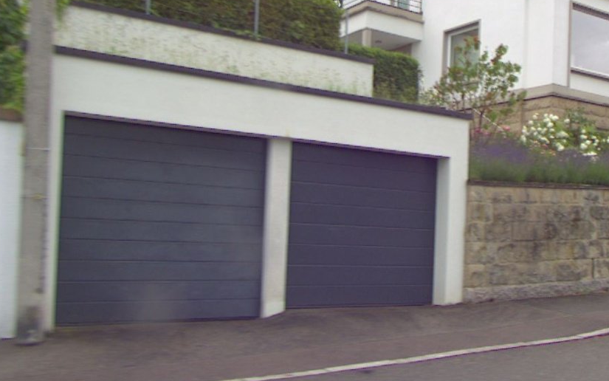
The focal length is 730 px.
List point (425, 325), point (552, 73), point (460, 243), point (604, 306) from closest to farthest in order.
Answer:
point (425, 325) → point (604, 306) → point (460, 243) → point (552, 73)

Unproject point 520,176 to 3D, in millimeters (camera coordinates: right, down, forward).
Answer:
(3588, -221, 11857)

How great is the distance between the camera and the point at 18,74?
8237 mm

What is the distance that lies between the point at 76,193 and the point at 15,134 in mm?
991

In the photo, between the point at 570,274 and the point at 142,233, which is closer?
the point at 142,233

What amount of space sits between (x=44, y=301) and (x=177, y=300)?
170cm

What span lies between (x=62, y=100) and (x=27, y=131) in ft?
2.49

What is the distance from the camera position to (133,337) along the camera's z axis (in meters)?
8.05

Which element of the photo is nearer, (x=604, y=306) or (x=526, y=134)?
(x=604, y=306)

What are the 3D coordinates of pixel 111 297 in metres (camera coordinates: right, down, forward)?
(-2.33, 1.25, 8.98)

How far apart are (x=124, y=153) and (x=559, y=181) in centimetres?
741

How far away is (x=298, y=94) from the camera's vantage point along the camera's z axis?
9.96 m

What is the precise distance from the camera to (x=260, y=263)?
9862mm

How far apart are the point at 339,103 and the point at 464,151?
3.13 m

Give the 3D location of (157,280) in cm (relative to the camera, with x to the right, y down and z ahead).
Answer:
(-183, 109, 928)

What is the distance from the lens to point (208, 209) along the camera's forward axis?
9626mm

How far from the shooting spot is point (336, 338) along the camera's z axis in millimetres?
8127

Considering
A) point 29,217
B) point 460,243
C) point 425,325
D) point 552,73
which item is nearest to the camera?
point 29,217

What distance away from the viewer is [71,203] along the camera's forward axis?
878cm

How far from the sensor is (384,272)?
36.1ft

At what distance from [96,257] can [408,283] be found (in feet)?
15.6

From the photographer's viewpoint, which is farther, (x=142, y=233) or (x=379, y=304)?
(x=379, y=304)

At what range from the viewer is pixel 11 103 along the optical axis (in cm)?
819
